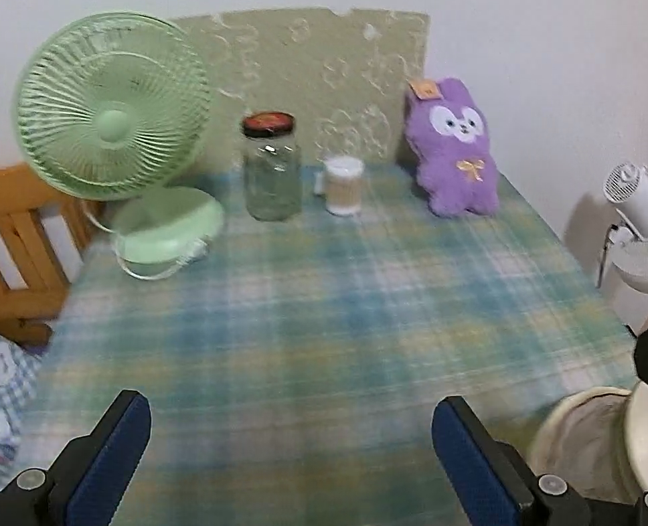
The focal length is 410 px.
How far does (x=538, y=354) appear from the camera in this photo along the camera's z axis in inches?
15.68

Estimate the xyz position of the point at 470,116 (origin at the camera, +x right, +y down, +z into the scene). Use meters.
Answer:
(0.228, -0.227, 0.580)

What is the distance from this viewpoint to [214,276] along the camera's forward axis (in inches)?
19.15

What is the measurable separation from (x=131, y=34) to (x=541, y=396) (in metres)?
0.528

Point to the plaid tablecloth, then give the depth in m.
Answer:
(285,326), 0.429 m

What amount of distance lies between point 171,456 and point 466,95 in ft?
2.084

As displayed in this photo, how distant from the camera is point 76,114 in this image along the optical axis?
0.329m

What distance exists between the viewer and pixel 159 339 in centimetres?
40.8

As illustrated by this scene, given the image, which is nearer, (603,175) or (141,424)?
(141,424)

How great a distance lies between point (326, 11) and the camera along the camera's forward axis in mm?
523

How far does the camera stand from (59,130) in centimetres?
33.4

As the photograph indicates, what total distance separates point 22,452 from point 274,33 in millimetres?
614

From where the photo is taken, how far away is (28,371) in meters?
0.614

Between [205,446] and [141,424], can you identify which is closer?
[141,424]

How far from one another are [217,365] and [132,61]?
1.014 ft

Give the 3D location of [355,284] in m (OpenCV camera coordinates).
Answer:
(0.037, 0.025, 0.481)

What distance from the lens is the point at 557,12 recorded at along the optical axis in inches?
21.45

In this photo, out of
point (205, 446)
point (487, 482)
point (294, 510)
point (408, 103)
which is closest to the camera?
point (487, 482)
